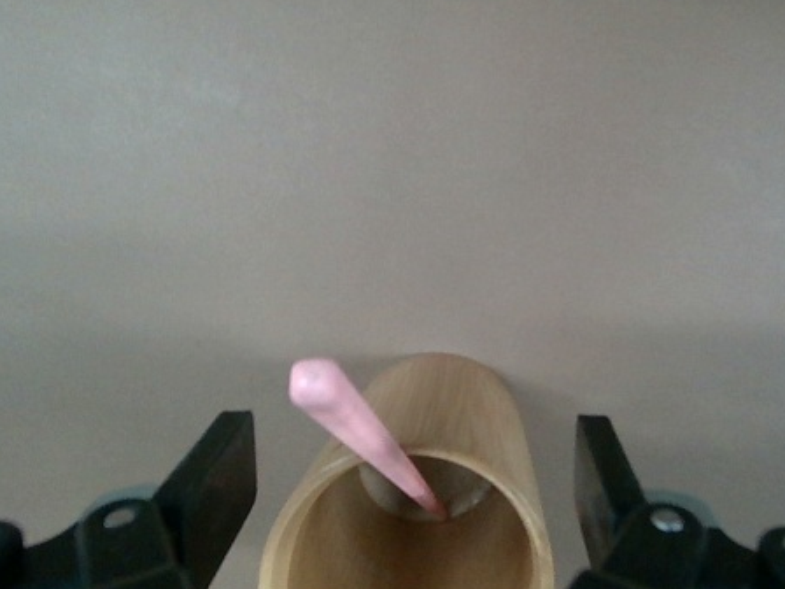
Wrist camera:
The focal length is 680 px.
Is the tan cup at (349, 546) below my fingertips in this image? Yes.
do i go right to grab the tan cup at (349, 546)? No.
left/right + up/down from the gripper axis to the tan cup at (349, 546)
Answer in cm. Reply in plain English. To line the gripper up with the tan cup at (349, 546) in its own frame, it should move 3.1 cm to the left and 7.9 cm down.
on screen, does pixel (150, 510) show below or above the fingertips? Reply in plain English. In the shot, pixel (150, 510) is below the fingertips.
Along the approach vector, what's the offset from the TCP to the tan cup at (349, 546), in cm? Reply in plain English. The tan cup at (349, 546) lies ahead of the gripper tips, along the gripper axis, by 7.6 cm.
